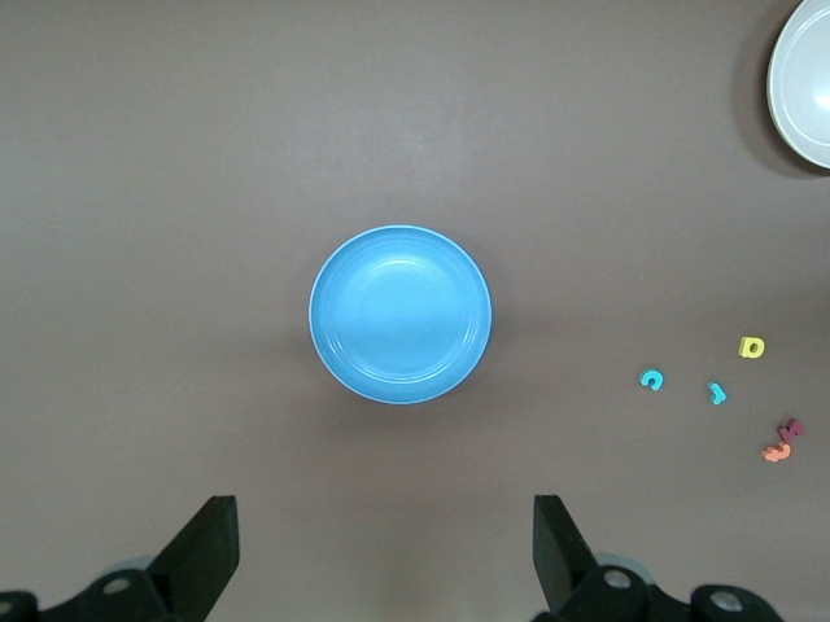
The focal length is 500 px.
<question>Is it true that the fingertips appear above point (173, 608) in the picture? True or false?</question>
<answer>True.</answer>
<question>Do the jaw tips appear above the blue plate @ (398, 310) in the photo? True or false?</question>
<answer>False.</answer>
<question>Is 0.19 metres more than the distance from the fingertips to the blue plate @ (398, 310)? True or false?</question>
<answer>False.</answer>
